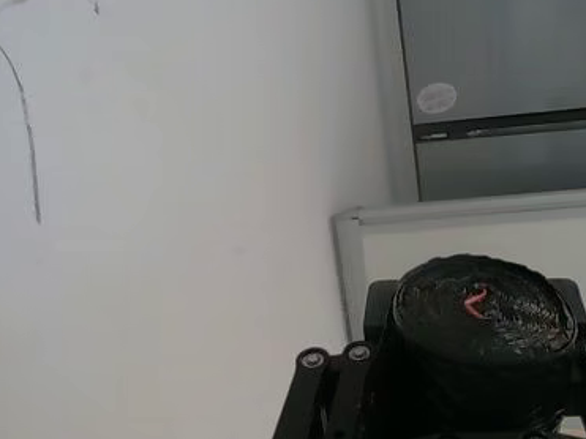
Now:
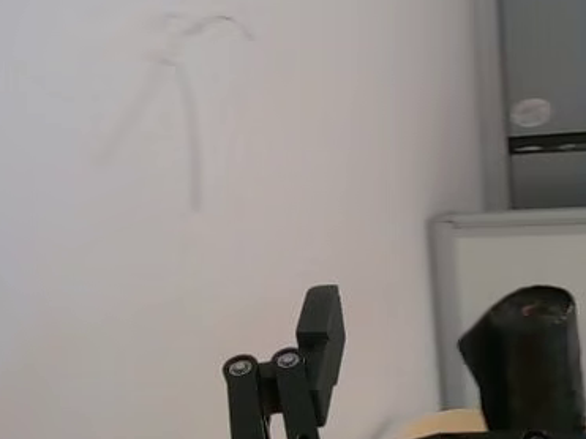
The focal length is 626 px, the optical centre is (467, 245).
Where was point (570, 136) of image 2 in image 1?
[477, 122]
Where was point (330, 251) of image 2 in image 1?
[218, 258]
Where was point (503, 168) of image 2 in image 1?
[409, 159]
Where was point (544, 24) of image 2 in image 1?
[443, 4]
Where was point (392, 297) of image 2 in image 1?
[294, 304]
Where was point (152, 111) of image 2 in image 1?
out of view
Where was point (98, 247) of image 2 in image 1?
out of view
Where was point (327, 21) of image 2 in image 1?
out of view
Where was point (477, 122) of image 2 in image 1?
[378, 110]
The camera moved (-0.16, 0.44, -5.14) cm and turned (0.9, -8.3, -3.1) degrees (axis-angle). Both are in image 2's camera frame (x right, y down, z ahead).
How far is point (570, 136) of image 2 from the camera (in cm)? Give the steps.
In image 1: (477, 122)
Lens distortion: small
Without the rotation = (477, 122) rotated by (-0.9, 8.3, 3.1) degrees = (575, 134)
Parallax in x = 575 - 570 = 5 px, too small to triangulate
Estimated depth: about 103.7 cm
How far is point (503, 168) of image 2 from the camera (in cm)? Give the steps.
In image 1: (409, 159)
Lens distortion: small
Without the rotation = (409, 159) rotated by (-0.9, 8.3, 3.1) degrees = (504, 169)
Parallax in x = 504 - 503 = 1 px, too small to triangulate
Estimated depth: about 108.1 cm
